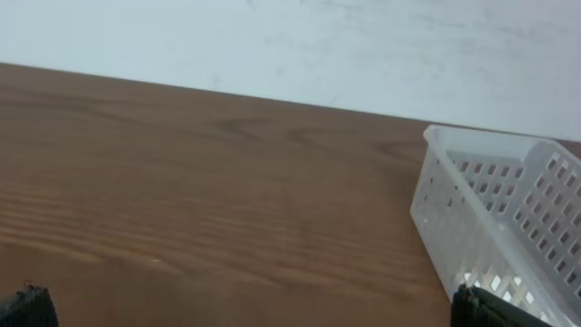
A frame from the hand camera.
Prompt: Please tell me whether the white basket located at <535, 238> or the pale wall located at <283, 1> is farther from the camera. Reply in plain English.
Response: My answer is the pale wall.

Prompt: Please tell me whether the surface at <211, 26> or the surface at <445, 121> is farther from the camera. Reply in plain English.
Response: My answer is the surface at <445, 121>.

Prompt: Please tell me whether the surface at <294, 250> or the surface at <51, 88> is farther from the camera. Reply in plain English.
Response: My answer is the surface at <51, 88>.

Prompt: Please tell me whether the surface at <97, 298> or the surface at <220, 192> is farther from the camera. Reply in plain English.
Response: My answer is the surface at <220, 192>.

Prompt: Straight-line distance, the pale wall located at <283, 1> to the white basket located at <535, 238> (cm)? Reply in plain English.
Response: Just about 38.2 centimeters.

Prompt: From where this photo was taken, how far away is the surface at <84, 138> (cm)? Reply in plain English.
Response: Depth: 44.8 centimeters.

